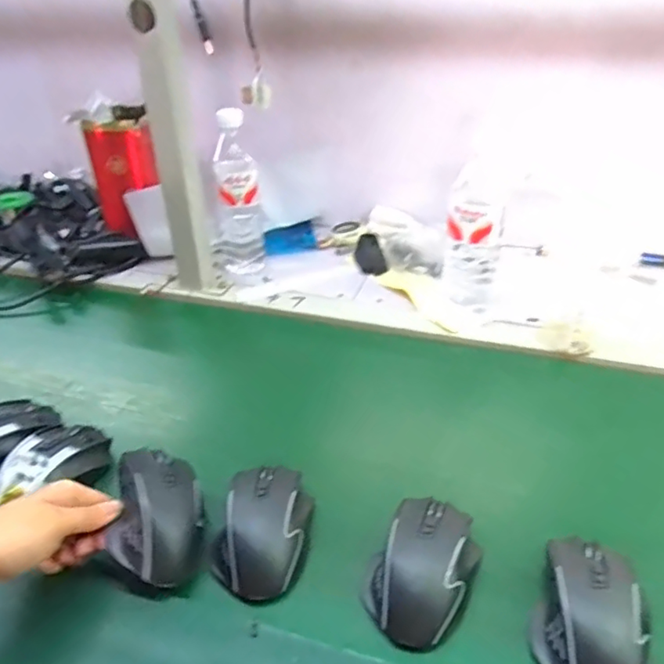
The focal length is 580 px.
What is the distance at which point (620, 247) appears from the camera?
2.926 ft

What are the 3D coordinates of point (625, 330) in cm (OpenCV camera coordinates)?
(35.9, -0.2, 70.9)

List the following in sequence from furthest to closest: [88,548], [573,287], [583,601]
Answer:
1. [573,287]
2. [88,548]
3. [583,601]

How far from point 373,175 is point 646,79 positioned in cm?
39.5

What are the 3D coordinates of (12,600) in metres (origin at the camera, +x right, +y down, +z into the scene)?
(-0.236, 0.198, 0.427)

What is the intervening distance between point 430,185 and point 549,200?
183 mm

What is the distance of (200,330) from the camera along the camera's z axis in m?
0.704

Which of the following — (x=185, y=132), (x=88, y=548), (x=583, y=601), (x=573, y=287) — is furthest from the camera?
(x=573, y=287)

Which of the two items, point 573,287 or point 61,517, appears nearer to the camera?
point 61,517

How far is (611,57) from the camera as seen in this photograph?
2.561 feet

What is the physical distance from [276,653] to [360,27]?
779 mm

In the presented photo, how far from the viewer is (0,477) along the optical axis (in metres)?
0.496

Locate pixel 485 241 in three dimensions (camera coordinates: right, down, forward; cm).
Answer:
(17.8, -10.5, 67.4)

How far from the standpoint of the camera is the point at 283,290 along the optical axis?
2.650ft

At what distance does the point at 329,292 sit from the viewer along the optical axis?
80.8 cm

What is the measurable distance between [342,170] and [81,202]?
0.475m

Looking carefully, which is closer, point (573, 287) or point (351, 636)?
point (351, 636)

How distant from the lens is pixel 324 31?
812 millimetres

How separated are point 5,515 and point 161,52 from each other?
1.689 ft

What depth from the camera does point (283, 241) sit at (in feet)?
3.122

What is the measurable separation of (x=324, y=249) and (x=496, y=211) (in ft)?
1.099

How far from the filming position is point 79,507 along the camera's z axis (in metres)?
0.420

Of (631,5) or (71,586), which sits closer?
(71,586)
